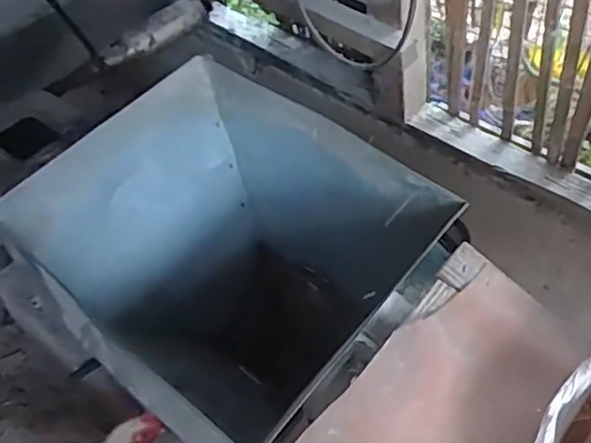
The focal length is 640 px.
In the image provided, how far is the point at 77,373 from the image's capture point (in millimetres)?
1456

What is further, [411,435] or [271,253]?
[271,253]

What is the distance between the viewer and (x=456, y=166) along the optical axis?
1.41 metres

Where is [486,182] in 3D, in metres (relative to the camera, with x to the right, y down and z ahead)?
(0.423, -0.086, 1.381)

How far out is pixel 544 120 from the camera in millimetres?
1229

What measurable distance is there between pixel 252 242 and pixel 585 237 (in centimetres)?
88.3

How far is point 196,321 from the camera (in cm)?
62.9

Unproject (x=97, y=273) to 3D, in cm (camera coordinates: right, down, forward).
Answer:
(-16.5, 4.5, 56.4)

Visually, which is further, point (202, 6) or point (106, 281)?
point (202, 6)

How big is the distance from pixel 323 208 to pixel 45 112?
3.371 feet

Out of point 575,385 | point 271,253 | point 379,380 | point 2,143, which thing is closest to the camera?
point 575,385

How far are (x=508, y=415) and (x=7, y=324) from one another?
152.2 centimetres

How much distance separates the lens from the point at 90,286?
56.3 centimetres

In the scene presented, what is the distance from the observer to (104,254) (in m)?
0.56

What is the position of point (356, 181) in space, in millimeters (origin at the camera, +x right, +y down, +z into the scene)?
(49, -32, 505)

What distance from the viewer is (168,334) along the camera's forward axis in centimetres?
61.7

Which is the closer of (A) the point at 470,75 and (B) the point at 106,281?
(B) the point at 106,281

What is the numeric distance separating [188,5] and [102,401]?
932 mm

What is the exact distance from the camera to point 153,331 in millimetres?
609

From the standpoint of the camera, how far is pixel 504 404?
578 millimetres

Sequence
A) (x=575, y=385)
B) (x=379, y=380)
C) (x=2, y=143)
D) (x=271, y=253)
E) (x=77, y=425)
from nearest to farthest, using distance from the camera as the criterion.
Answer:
(x=575, y=385) < (x=379, y=380) < (x=271, y=253) < (x=2, y=143) < (x=77, y=425)

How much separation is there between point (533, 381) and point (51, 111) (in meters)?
1.18

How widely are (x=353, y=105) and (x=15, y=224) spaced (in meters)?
1.08
